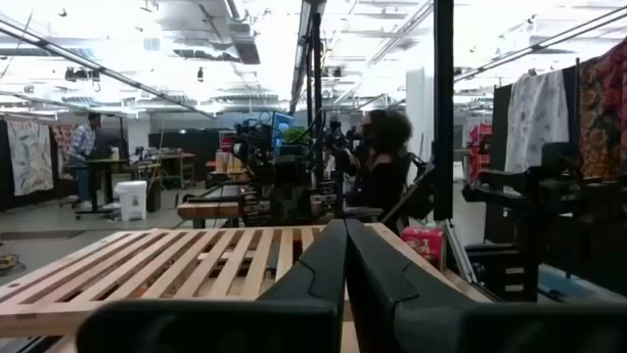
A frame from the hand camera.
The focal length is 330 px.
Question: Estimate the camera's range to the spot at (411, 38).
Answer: approx. 186.2 inches

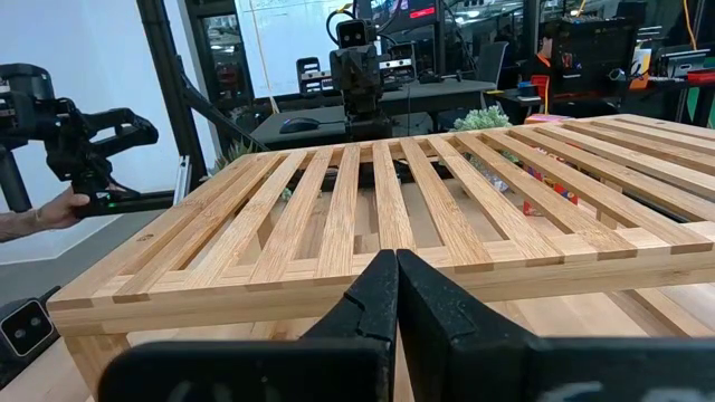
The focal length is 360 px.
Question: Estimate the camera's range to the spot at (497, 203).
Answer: approx. 7.9 inches

